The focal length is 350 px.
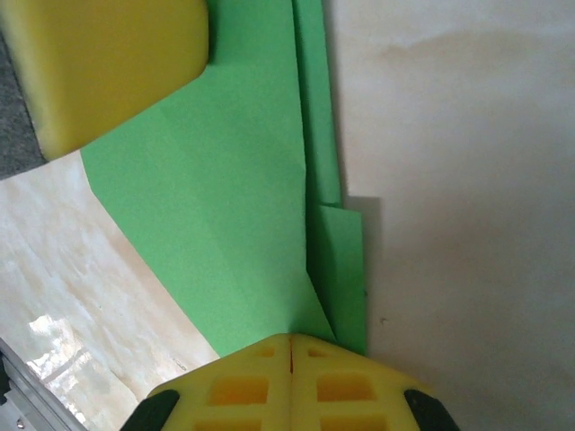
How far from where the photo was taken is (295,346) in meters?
0.082

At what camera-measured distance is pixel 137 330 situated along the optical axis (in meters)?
0.143

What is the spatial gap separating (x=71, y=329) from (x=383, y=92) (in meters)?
0.195

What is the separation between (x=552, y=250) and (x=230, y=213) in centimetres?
6.6

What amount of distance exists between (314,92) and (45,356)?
252mm

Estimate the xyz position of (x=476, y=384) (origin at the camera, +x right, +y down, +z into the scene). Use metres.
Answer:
(0.037, 0.033, 0.069)

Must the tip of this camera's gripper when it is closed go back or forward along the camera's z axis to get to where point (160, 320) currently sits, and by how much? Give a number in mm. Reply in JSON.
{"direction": "forward", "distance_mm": 36}

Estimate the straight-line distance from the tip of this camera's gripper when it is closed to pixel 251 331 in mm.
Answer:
14

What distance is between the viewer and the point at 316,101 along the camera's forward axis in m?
0.068

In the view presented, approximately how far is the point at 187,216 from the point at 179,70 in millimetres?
42

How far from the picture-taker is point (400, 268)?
7.1 centimetres

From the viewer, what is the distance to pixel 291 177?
75mm

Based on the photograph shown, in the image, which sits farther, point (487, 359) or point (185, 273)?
point (185, 273)

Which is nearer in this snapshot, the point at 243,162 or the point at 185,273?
the point at 243,162

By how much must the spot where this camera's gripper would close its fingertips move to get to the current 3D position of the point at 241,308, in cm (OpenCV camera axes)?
(-1.4, -1.0, 0.6)

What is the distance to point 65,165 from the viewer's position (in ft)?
0.439

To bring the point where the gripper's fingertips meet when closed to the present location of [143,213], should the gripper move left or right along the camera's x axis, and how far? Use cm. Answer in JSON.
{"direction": "left", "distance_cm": 4.7}

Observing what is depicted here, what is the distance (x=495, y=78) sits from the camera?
0.052m

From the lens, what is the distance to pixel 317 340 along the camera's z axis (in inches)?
3.32

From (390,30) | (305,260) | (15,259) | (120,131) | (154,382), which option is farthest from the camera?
(15,259)

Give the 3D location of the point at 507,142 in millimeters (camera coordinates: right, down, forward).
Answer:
(34, -12, 54)

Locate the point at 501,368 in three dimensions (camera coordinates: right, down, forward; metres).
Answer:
(0.040, 0.028, 0.065)

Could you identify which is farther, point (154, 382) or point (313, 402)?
point (154, 382)

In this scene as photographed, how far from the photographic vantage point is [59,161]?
13.5cm

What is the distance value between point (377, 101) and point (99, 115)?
1.93 inches

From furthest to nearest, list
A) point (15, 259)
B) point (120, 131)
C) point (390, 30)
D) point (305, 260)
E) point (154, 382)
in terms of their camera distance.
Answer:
point (15, 259) > point (154, 382) > point (120, 131) > point (305, 260) > point (390, 30)

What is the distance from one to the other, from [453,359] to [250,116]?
6.5 centimetres
